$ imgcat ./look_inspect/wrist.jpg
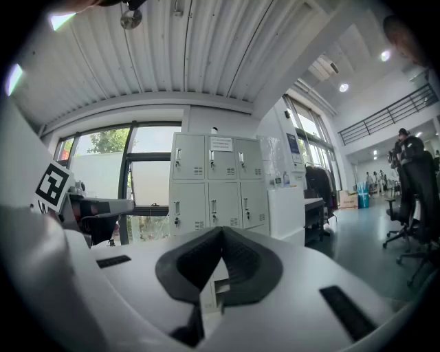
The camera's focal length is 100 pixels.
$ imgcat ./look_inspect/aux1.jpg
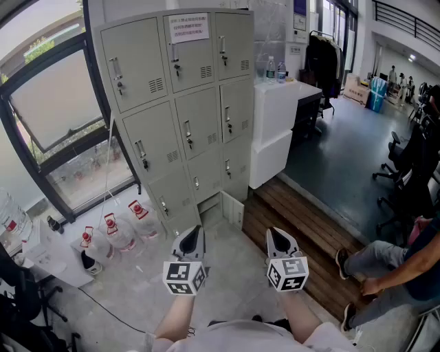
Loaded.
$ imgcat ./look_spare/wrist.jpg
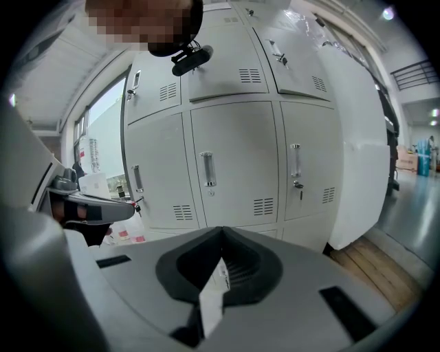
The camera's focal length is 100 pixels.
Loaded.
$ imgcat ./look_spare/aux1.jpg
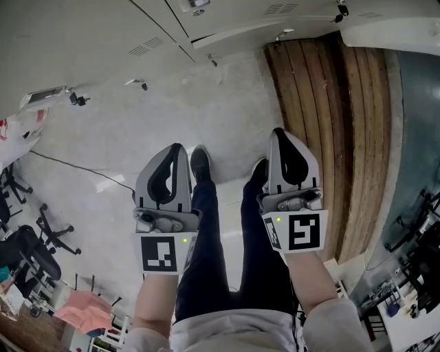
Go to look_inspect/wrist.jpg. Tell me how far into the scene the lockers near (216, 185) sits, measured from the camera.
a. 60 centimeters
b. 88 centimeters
b.

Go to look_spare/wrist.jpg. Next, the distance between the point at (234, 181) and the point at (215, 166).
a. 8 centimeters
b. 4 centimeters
a.

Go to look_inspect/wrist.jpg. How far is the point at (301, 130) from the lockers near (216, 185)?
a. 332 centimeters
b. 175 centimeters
a.

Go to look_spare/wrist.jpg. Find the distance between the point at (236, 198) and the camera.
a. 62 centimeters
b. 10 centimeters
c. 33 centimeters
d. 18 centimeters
c.

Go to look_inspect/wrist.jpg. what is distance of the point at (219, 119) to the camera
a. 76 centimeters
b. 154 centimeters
b.

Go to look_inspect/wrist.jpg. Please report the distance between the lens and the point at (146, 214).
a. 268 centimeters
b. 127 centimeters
b.

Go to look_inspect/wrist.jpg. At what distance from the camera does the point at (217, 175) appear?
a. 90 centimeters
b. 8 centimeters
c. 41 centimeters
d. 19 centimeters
a.

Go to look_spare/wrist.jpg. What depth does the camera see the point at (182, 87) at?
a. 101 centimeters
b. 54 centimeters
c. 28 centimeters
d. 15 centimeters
c.

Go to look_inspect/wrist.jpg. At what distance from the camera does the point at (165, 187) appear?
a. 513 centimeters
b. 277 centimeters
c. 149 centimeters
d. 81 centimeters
c.

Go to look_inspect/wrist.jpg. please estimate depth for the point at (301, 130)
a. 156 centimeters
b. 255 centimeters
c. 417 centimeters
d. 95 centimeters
b.

